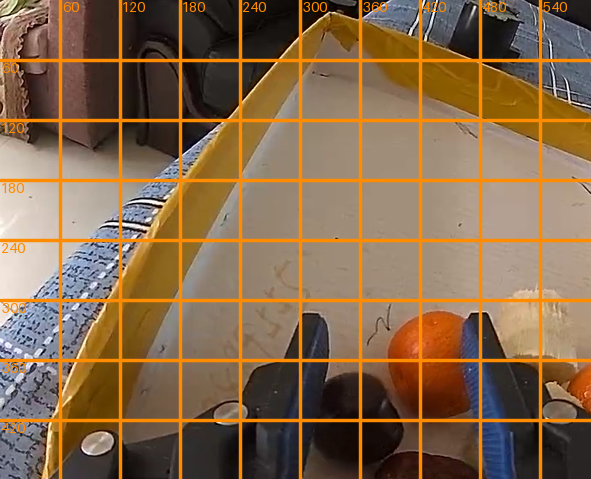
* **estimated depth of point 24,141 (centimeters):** 138.4
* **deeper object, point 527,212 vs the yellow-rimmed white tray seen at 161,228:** point 527,212
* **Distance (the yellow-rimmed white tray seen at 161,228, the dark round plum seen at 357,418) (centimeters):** 7.6
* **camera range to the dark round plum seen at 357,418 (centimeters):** 11.8
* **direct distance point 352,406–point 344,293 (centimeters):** 6.3
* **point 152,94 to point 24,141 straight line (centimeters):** 54.1
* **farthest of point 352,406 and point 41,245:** point 41,245
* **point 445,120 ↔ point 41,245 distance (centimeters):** 117.3
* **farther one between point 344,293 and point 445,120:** point 445,120
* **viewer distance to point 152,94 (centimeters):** 131.4
